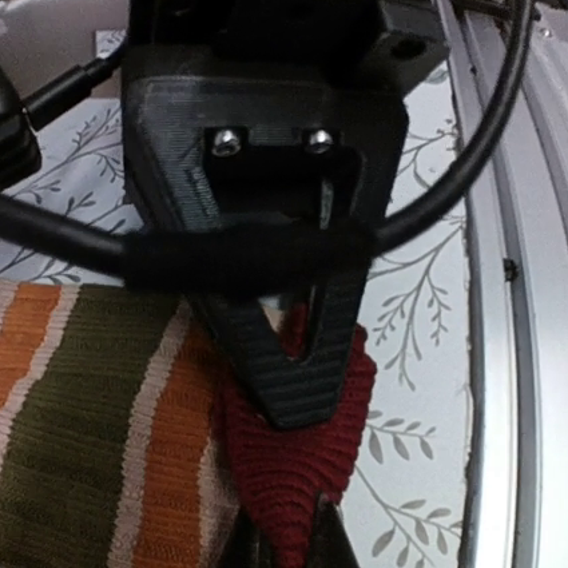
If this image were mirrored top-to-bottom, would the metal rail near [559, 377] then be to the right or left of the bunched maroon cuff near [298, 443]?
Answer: right
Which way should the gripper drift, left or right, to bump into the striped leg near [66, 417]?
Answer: left
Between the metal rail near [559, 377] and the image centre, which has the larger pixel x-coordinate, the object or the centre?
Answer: the object
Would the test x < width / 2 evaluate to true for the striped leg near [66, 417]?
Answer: yes
